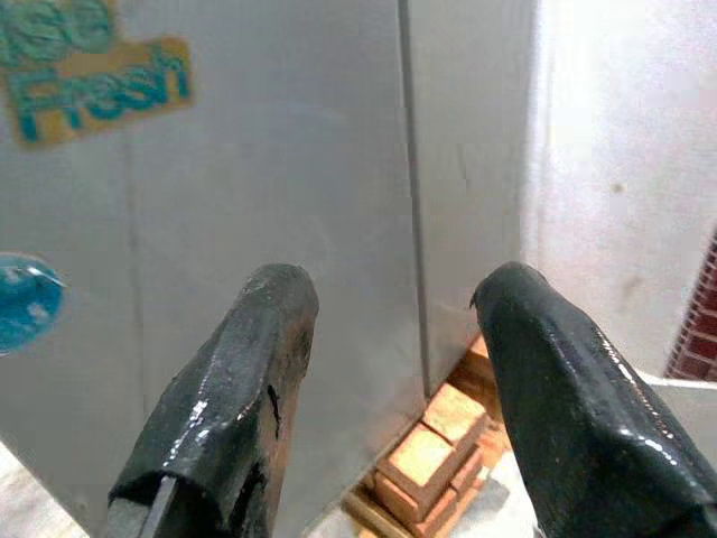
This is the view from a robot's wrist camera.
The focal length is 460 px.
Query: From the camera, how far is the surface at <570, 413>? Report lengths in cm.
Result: 6.3 centimeters.
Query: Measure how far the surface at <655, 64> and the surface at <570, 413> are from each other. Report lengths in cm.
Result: 75.4 centimeters or so.
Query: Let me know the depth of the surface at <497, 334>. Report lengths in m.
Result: Roughly 0.090 meters from the viewpoint.
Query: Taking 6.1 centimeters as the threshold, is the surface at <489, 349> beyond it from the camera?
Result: Yes.
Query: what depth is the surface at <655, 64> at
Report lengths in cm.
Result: Its depth is about 62.9 centimeters.
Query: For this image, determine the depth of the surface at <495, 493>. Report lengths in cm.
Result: Looks like 84.4 centimeters.
